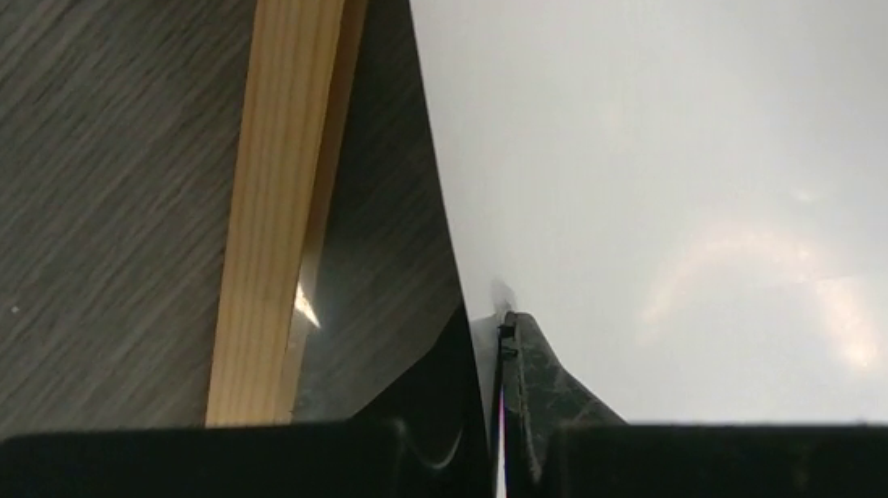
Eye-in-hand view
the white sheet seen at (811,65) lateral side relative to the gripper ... right
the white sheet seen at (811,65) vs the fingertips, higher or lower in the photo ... higher
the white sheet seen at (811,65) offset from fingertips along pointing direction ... 0.076 metres
